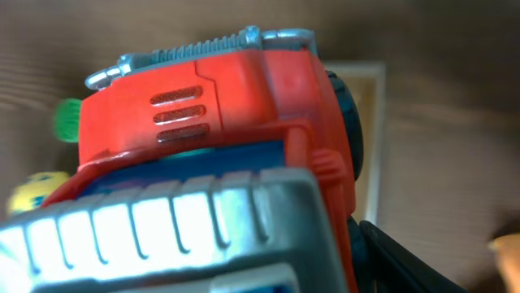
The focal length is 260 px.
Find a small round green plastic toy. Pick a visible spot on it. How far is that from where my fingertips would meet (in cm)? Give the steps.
Where the fingertips would meet: at (257, 242), depth ≈ 9.5 cm
Small round green plastic toy: at (69, 107), depth ≈ 29.8 cm
Forward = object depth − fingertip depth = 29.8 − 9.5 = 20.3 cm
Right of the fingertips ≈ -21.4 cm
Down from the fingertips ≈ -7.9 cm
Straight-line distance = √(forward² + right² + down²) = √(20.3² + (-21.4)² + (-7.9)²) = 30.5 cm
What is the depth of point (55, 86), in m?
0.33
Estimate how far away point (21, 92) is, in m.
0.35
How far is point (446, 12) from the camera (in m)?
0.23
